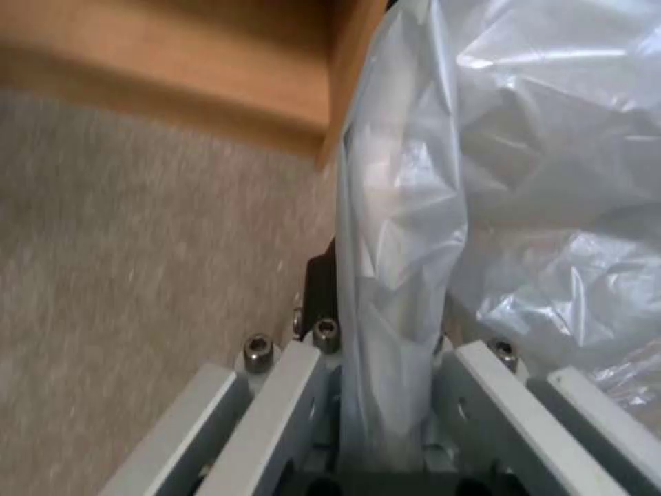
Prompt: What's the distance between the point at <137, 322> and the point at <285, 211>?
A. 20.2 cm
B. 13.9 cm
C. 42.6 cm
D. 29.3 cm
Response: A

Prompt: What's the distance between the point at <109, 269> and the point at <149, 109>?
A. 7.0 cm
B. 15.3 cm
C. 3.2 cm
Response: B

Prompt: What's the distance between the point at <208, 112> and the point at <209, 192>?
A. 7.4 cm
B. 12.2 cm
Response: A

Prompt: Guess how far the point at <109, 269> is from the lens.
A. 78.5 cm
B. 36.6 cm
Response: B

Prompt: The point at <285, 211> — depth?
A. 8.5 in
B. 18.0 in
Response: B

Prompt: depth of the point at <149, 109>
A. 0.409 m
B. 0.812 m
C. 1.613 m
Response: A

